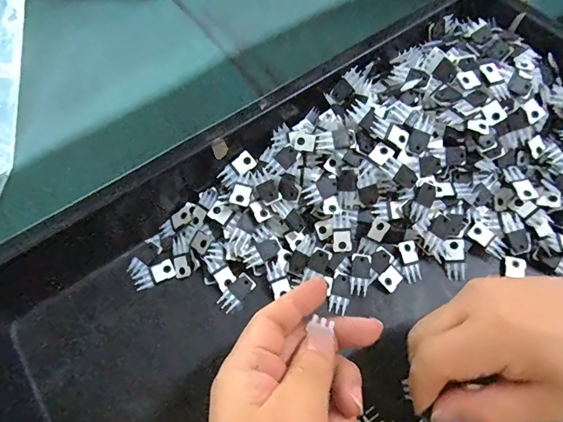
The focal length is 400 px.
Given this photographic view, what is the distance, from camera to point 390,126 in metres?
0.324

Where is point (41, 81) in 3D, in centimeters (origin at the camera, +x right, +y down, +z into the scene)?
(-26.0, -14.1, 43.3)

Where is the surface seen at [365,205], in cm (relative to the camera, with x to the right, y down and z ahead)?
(6.9, -0.4, 33.0)

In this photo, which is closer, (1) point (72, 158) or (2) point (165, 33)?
(1) point (72, 158)

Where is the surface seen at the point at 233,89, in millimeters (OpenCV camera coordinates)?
(-54, -136, 447)

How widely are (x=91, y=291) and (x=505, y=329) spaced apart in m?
0.300

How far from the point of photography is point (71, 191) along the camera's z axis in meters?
0.392

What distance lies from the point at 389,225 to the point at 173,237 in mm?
182

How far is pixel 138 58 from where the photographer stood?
0.461 meters

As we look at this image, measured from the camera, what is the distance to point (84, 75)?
1.449 feet

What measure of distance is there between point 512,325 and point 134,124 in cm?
38.5

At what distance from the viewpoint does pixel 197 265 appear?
12.97 inches

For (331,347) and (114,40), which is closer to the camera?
(331,347)

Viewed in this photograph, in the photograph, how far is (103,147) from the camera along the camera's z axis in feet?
1.364

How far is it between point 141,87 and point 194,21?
4.95 inches

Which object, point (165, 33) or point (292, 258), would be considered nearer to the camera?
point (292, 258)

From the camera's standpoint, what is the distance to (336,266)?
33.4 centimetres

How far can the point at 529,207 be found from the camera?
0.334 metres

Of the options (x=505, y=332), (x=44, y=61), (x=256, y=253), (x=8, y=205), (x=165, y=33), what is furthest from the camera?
(x=165, y=33)

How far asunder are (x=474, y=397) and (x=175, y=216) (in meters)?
0.253

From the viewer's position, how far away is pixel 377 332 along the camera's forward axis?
0.229 meters

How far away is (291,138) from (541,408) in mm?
248

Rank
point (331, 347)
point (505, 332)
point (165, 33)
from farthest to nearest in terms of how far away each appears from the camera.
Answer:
point (165, 33)
point (331, 347)
point (505, 332)
